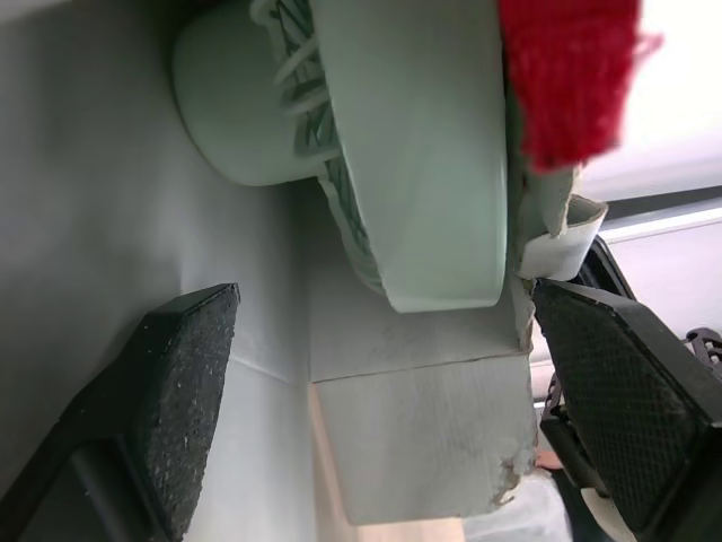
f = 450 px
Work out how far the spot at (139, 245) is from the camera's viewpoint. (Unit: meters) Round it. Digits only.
0.09
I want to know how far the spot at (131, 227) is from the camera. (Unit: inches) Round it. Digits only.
3
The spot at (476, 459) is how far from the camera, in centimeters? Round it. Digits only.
16
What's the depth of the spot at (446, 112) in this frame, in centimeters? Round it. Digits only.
6
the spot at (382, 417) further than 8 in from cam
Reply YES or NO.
NO.
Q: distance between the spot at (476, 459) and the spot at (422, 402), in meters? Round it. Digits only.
0.03
